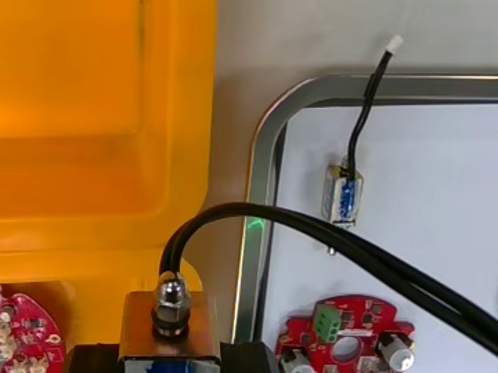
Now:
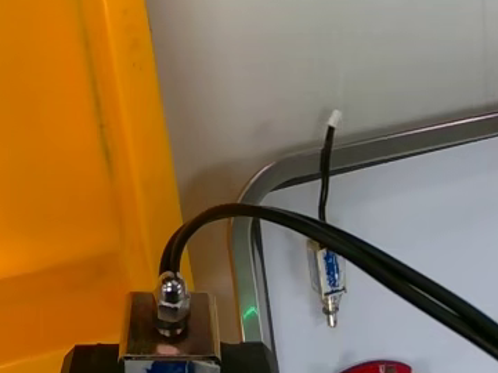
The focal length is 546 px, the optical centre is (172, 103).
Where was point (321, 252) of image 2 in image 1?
[341, 180]
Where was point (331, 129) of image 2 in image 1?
[387, 54]
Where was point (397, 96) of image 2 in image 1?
[465, 36]
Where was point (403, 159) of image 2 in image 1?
[451, 105]
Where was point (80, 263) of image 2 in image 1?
[94, 138]
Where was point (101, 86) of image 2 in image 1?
out of view
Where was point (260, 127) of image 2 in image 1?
[310, 38]
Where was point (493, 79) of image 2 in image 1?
out of view
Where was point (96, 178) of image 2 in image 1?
[126, 55]
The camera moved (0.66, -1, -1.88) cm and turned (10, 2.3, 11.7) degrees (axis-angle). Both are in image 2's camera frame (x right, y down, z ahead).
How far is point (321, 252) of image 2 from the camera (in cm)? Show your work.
Match in image 1: (341, 180)
Lens distortion: small
Corrected for the turn = (341, 180) rotated by (-10, -2.3, -11.7) degrees = (345, 243)
Disparity in x = 345 - 321 = 24 px
Pixels from centre = 345 - 172 = 173 px
Depth = (focal length * move right - pixels from centre * move ahead) / disparity = (546 * 0.66 - 173 * (-1.88)) / 24 = (360.36 - (-325.24)) / 24 = 685.6 / 24 = 28.6 cm
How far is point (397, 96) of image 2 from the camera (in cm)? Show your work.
Match in image 1: (465, 36)
Lens distortion: small
Corrected for the turn = (465, 36) rotated by (-10, -2.3, -11.7) degrees = (424, 78)
Disparity in x = 424 - 397 = 27 px
Pixels from centre = 424 - 172 = 252 px
Depth = (focal length * move right - pixels from centre * move ahead) / disparity = (546 * 0.66 - 252 * (-1.88)) / 27 = (360.36 - (-473.76)) / 27 = 834.12 / 27 = 30.9 cm
